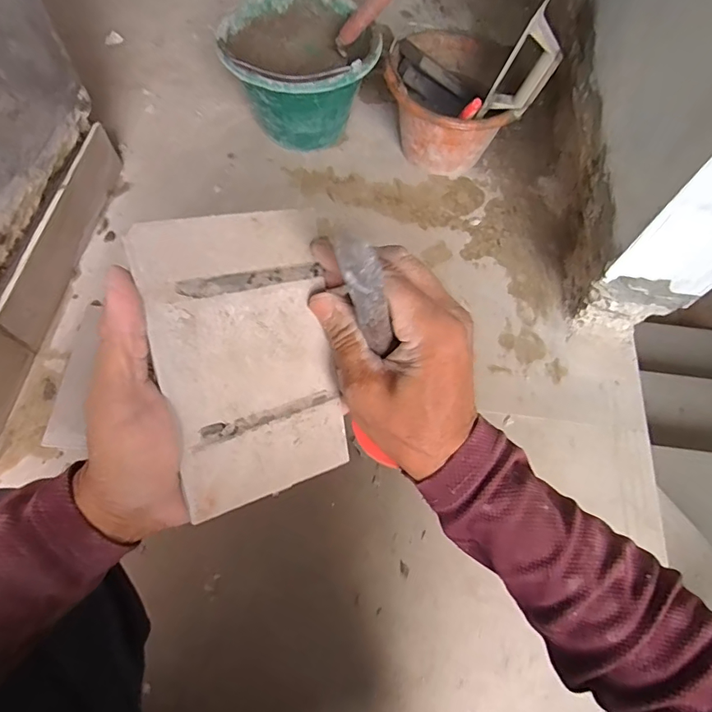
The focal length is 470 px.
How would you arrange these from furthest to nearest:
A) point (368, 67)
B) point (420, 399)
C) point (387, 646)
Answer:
point (368, 67)
point (387, 646)
point (420, 399)

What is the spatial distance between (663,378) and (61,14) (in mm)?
1754

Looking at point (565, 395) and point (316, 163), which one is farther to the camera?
point (316, 163)

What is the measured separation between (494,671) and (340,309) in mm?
568

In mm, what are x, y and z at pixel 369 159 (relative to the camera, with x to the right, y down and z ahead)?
(27, -392, 945)

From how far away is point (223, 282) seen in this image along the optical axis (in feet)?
0.757

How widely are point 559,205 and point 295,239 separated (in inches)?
31.15

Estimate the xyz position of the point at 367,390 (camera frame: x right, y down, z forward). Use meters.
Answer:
(0.006, 0.018, 0.240)

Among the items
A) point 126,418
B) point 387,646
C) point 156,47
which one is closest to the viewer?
point 126,418

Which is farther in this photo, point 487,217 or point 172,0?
point 172,0

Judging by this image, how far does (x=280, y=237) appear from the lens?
0.243 m

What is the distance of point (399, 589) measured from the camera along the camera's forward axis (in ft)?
2.027

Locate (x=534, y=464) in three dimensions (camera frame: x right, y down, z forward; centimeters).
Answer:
(27.0, 16.5, 71.3)

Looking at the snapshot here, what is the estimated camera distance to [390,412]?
237mm

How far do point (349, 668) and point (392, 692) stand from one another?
0.058 metres

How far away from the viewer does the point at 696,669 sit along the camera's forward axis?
224 mm

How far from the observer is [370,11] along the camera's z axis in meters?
0.797

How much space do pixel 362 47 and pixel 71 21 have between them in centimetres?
68.6

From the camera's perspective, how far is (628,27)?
66.0 centimetres

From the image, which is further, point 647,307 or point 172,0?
point 172,0

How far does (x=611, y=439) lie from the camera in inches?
28.12

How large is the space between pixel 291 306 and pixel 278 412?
5.8cm

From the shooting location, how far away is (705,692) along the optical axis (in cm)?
22.1
